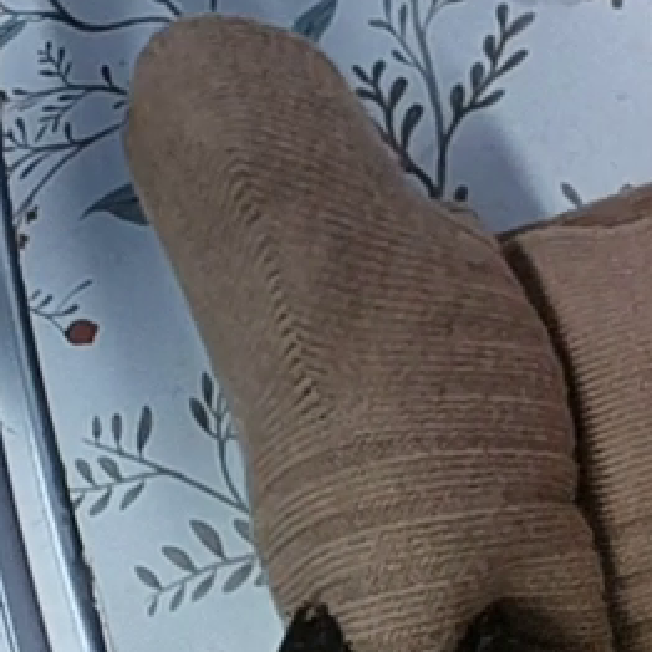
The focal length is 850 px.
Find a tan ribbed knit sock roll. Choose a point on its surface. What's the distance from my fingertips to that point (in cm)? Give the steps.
Where the fingertips would meet: at (404, 639), depth: about 9.3 cm
Tan ribbed knit sock roll: at (384, 362), depth: about 8.9 cm
Ahead = object depth - fingertip depth = 8.9 - 9.3 = -0.4 cm
Right of the fingertips: about -0.2 cm
Down from the fingertips: about -3.6 cm
Distance = sqrt(ahead^2 + right^2 + down^2) = sqrt((-0.4)^2 + (-0.2)^2 + (-3.6)^2) = 3.6 cm
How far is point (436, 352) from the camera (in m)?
0.091
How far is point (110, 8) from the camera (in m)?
0.211
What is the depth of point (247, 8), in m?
0.189
